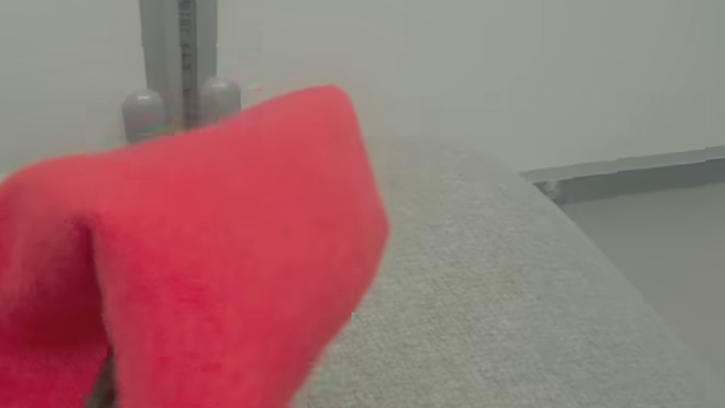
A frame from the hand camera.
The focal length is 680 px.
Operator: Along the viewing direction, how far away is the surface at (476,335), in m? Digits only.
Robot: 0.301
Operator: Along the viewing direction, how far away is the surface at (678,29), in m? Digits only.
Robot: 0.745
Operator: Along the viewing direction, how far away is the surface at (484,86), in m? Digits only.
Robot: 0.725
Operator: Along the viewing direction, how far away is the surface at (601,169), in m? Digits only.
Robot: 0.850
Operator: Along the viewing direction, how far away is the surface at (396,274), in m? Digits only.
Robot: 0.320
